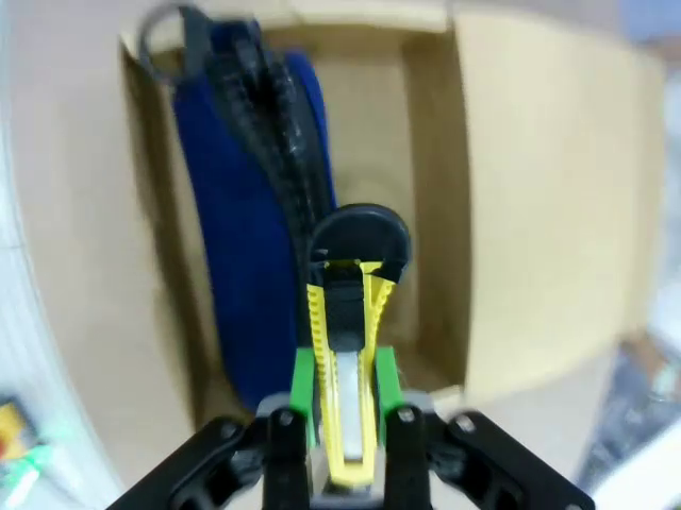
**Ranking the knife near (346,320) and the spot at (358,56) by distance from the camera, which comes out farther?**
the spot at (358,56)

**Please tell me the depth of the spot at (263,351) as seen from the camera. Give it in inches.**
8.3 in

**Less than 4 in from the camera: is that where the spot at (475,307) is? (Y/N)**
N

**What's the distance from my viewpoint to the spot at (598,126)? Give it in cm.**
21.9 cm

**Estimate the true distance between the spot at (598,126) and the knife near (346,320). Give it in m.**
0.234 m

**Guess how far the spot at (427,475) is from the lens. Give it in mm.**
80 mm

